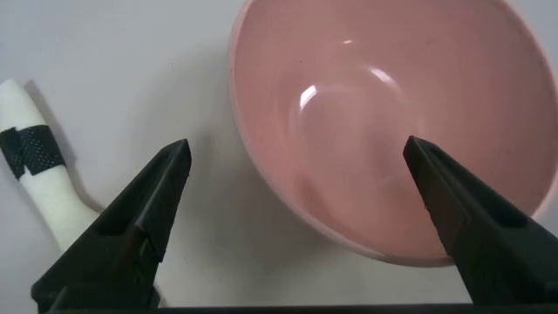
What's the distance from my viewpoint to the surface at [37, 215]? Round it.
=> 16 cm.
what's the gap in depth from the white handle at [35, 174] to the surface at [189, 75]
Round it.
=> 4 cm.
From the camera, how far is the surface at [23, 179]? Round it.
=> 15 cm.
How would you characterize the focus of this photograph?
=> Slightly soft
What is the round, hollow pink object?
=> It appears to be a pink bowl.
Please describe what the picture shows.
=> The picture shows a pink bowl on a pale surface between two black gripper fingers, with a white rod-like object bearing a black band to the left.
